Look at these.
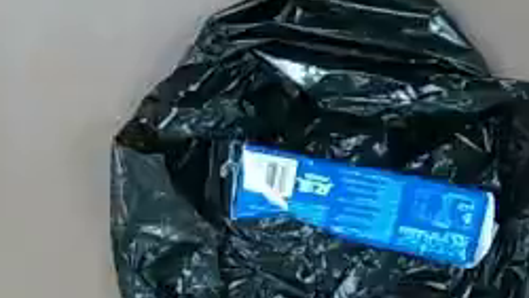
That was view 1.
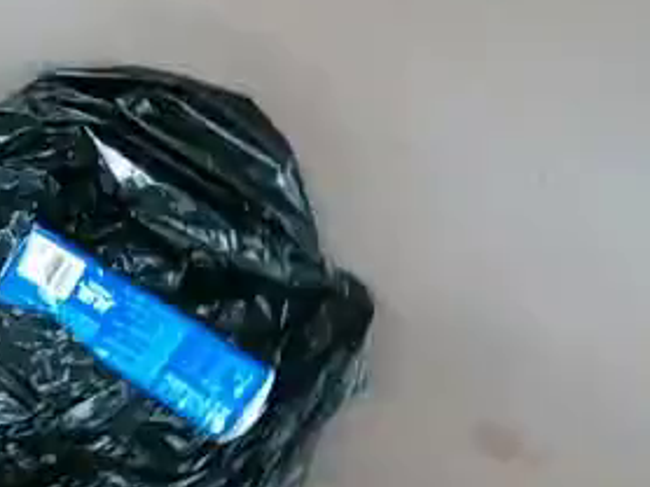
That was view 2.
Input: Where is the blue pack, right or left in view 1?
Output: Right.
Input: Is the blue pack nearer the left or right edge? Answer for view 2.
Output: Left.
